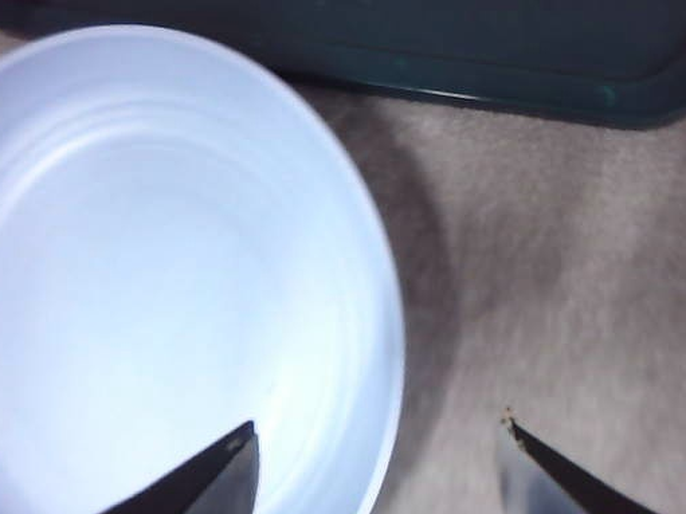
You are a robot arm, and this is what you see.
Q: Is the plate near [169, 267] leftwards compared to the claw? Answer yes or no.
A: yes
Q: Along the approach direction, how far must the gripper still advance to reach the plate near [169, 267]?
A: 3.9 in
